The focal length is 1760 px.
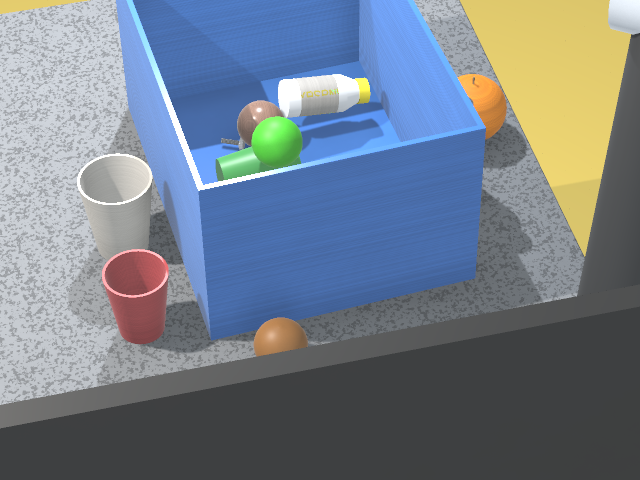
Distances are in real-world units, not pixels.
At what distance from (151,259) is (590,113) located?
1717mm

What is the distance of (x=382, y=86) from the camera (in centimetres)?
211.3

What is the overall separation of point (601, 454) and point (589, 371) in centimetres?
10.4

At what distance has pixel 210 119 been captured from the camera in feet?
6.959

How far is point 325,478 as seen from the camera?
50.12 inches

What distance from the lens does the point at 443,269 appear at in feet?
6.254

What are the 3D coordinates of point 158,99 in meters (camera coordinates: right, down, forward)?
(-0.171, -0.148, 1.856)

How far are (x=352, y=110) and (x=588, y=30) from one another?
5.117 feet

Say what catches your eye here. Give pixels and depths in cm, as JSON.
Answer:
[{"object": "ball", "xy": [279, 337], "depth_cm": 180.2}, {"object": "bottle", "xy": [321, 94], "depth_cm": 205.0}]

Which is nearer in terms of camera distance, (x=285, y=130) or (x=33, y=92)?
(x=285, y=130)

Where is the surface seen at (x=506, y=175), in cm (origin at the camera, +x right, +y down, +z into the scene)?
(21.7, -7.5, 204.9)

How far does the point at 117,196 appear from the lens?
77.36 inches

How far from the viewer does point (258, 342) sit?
71.37 inches

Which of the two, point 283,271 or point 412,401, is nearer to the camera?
point 412,401

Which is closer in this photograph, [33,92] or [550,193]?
[550,193]

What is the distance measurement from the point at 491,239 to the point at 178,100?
438 millimetres

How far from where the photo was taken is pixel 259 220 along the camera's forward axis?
5.809 feet

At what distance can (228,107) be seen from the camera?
2.136 metres
